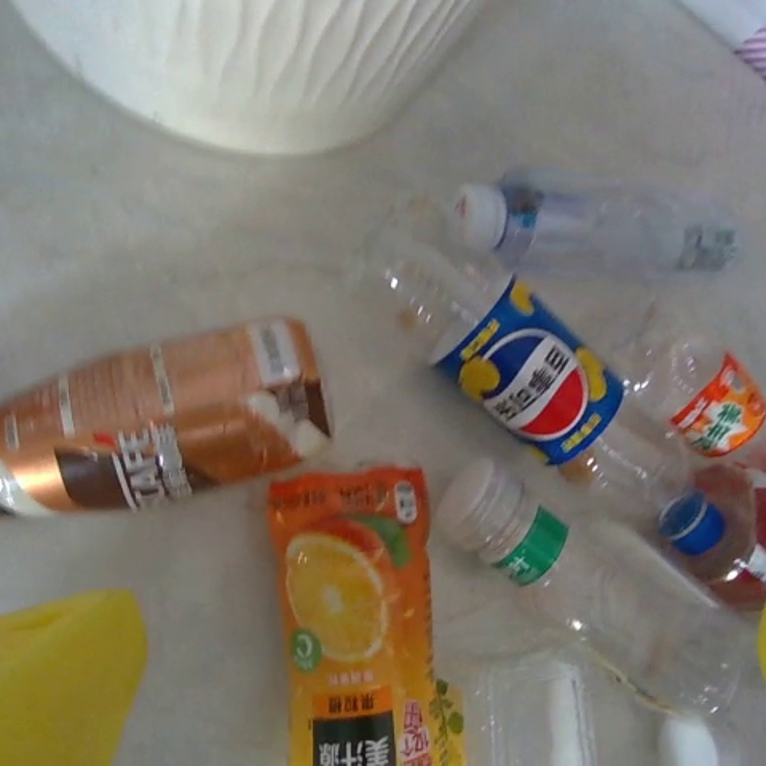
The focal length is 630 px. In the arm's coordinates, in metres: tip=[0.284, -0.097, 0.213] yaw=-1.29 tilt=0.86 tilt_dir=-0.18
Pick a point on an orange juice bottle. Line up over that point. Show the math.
Orange juice bottle: pixel (351, 624)
Going straight down, the gripper lands at: (231, 592)
Error right in the image ≈ 0.033 m
Error up in the image ≈ -0.009 m
Image right, in the arm's axes = (cos(yaw), sin(yaw)) = (cos(-1.29), sin(-1.29)) = (0.277, -0.961)
Image up, in the arm's axes = (-sin(yaw), cos(yaw)) = (0.961, 0.277)
Move = error right * image right + error up * image up = 0.033 * (0.277, -0.961) + (-0.009) * (0.961, 0.277) = (0.000, -0.034) m
Target = tip + move = (0.284, -0.097) + (0.000, -0.034) = (0.284, -0.131) m
Distance to move = sqrt(0.000^2 + (-0.034)^2) = 0.034 m
Already lined up (within 0.02 m)? 0.034 >= 0.02, so no
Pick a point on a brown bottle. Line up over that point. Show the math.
Brown bottle: pixel (153, 422)
Going straight down, the gripper lands at: (231, 592)
Error right in the image ≈ -0.039 m
Error up in the image ≈ 0.056 m
Image right, in the arm's axes = (cos(yaw), sin(yaw)) = (cos(-1.29), sin(-1.29)) = (0.277, -0.961)
Image up, in the arm's axes = (-sin(yaw), cos(yaw)) = (0.961, 0.277)
Move = error right * image right + error up * image up = -0.039 * (0.277, -0.961) + 0.056 * (0.961, 0.277) = (0.043, 0.053) m
Target = tip + move = (0.284, -0.097) + (0.043, 0.053) = (0.327, -0.044) m
Distance to move = sqrt(0.043^2 + 0.053^2) = 0.068 m
Already lined up (within 0.02 m)? 0.068 >= 0.02, so no
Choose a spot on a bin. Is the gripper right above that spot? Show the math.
Bin: pixel (249, 66)
Going straight down, the gripper lands at: (231, 592)
Error right in the image ≈ -0.023 m (measured in the arm's xy plane; from this camera angle, the point appears right of the landing spot)
Error up in the image ≈ 0.194 m
Image right, in the arm's axes = (cos(yaw), sin(yaw)) = (cos(-1.29), sin(-1.29)) = (0.277, -0.961)
Image up, in the arm's axes = (-sin(yaw), cos(yaw)) = (0.961, 0.277)
Move = error right * image right + error up * image up = -0.023 * (0.277, -0.961) + 0.194 * (0.961, 0.277) = (0.180, 0.076) m
Target = tip + move = (0.284, -0.097) + (0.180, 0.076) = (0.464, -0.021) m
Distance to move = sqrt(0.180^2 + 0.076^2) = 0.195 m
Lined up (within 0.02 m)? 0.195 >= 0.02, so no
